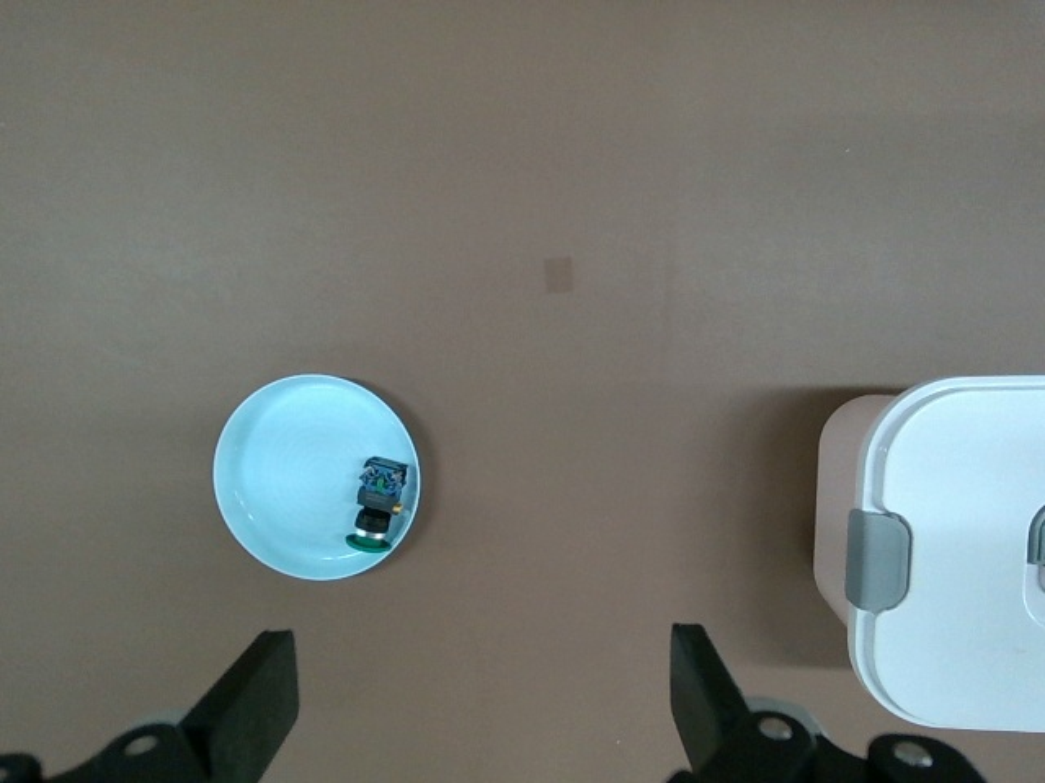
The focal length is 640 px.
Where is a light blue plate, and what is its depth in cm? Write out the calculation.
Location: (296, 447)
Edges: (214, 477), (420, 477)
Size in the image = 420 − 214 = 206 px
True size ≈ 18.5 cm
Depth = focal length × true size ÷ size in the image = 640 × 18.5 ÷ 206 = 57.5 cm
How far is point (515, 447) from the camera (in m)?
0.563
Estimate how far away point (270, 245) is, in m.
0.553
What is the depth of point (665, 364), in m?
0.551
